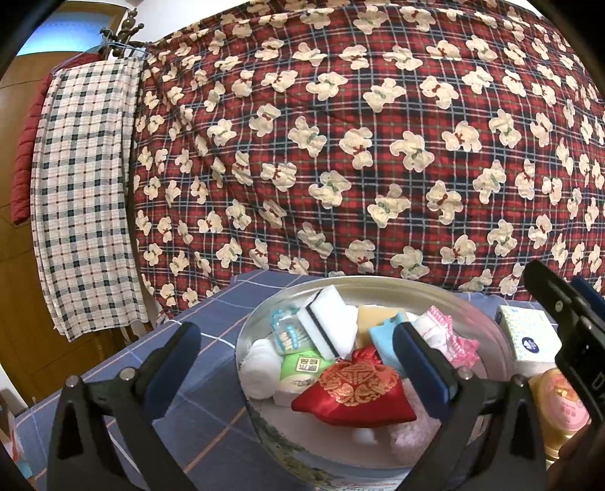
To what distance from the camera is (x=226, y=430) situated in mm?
153

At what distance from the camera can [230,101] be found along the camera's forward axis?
16.73 inches

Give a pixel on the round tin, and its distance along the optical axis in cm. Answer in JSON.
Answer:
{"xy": [487, 332], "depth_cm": 17.4}

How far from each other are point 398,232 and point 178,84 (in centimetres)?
70.3

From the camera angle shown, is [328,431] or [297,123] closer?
[328,431]

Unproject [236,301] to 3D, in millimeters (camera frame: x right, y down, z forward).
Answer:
(-102, 75, 387)

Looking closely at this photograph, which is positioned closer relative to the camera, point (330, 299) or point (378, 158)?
point (330, 299)

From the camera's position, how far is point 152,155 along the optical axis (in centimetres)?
57.8

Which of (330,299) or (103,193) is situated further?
(103,193)

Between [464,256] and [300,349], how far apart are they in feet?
1.165

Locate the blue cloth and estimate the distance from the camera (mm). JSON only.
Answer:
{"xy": [197, 407], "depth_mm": 172}

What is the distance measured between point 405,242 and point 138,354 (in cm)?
45.8

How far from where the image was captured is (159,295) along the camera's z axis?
26.38 inches

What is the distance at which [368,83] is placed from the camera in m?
0.317

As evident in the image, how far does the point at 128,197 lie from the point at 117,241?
160mm

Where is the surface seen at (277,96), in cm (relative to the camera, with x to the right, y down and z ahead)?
(-3.6, -32.5, 38.1)

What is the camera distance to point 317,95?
0.352 meters

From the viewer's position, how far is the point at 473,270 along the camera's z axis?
35.1 cm

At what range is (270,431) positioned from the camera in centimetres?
10.5

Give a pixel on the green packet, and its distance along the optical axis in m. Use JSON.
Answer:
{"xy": [302, 368], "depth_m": 0.194}
